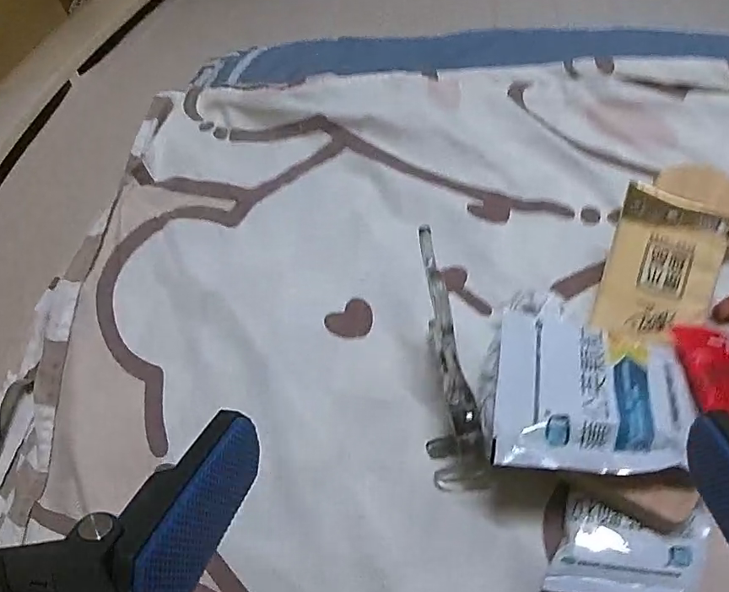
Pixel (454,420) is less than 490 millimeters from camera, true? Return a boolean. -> True
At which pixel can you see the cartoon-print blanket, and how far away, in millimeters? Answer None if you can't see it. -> (305,298), 262 millimeters
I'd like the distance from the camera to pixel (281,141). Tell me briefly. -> 327 millimeters or so.
